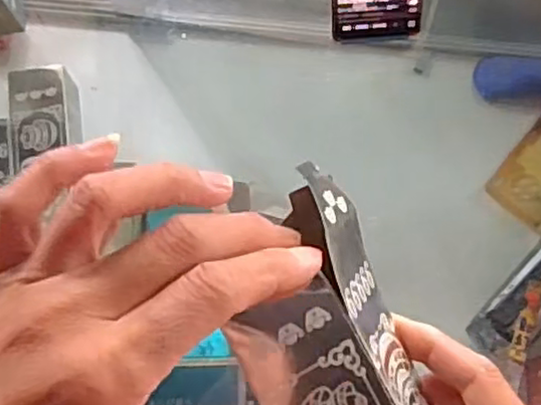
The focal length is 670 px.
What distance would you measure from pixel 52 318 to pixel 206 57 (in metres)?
0.656

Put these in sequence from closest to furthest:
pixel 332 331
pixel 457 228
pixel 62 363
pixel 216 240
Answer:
pixel 62 363
pixel 216 240
pixel 332 331
pixel 457 228

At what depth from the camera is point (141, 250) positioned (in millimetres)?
207

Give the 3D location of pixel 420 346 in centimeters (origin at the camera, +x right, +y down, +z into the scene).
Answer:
(6.1, 5.9, 27.2)

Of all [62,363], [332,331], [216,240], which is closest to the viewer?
[62,363]

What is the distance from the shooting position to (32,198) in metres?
0.214

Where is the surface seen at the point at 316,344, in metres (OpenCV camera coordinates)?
(0.016, 0.050, 0.235)

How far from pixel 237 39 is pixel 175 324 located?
2.233ft

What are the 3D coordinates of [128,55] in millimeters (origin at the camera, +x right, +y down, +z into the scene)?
(-168, -174, 806)

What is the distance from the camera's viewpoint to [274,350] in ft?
0.761

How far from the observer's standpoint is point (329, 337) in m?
0.236

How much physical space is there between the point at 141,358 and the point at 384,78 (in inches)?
26.17

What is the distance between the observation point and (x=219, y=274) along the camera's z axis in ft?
0.676

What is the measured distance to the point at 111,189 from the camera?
205 mm

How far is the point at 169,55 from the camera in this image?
0.813 metres

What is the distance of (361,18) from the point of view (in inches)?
20.90

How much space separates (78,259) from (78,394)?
41mm

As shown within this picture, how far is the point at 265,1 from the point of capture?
36.21 inches

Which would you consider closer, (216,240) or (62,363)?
(62,363)

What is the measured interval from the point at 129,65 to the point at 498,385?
2.120 ft

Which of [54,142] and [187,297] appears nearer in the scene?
[187,297]

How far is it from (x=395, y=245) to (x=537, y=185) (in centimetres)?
17.6

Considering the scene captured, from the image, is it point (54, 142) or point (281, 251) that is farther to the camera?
point (54, 142)
